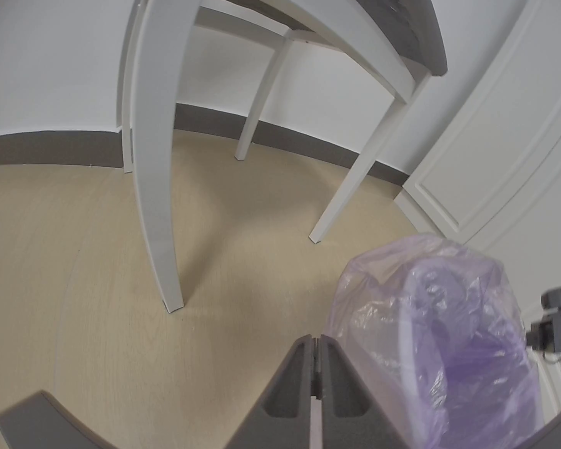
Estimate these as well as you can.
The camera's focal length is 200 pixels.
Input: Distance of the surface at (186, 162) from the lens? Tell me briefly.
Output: Seen from the camera, the surface at (186, 162) lies at a depth of 531 mm.
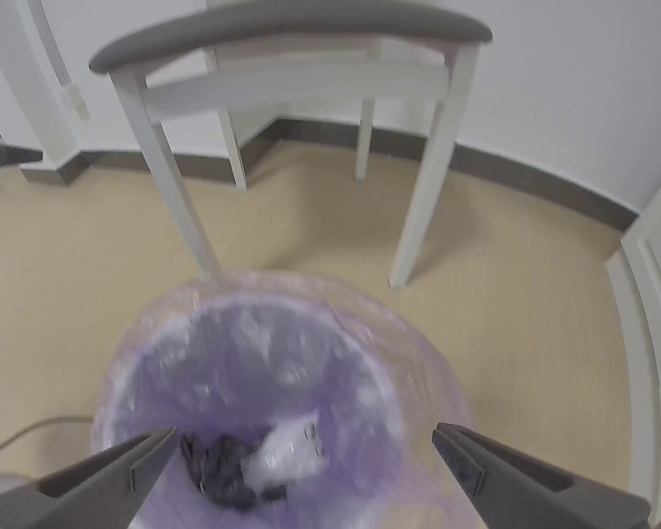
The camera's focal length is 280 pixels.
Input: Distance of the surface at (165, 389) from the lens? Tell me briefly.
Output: Seen from the camera, the surface at (165, 389) lies at a depth of 201 mm.
